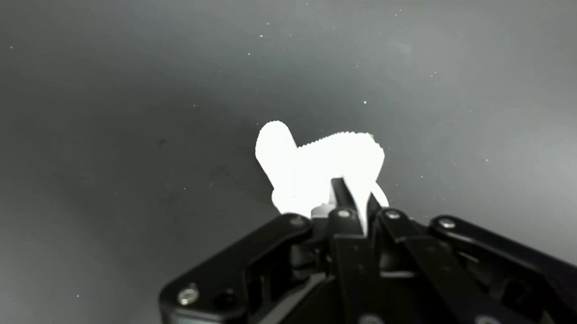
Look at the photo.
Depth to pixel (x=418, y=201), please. Pixel (x=418, y=201) sits about 35.8 centimeters away.
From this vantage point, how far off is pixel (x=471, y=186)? I'd say 35.5 centimeters.
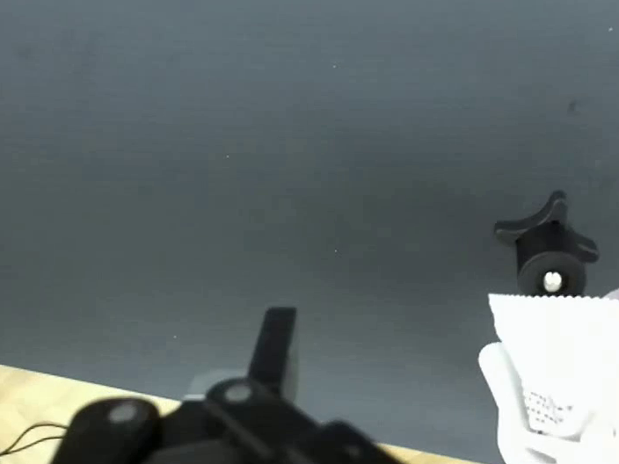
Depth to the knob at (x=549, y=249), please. The knob at (x=549, y=249) sits about 23.8 centimeters away.
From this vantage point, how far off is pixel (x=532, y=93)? I'd say 43.8 centimeters.
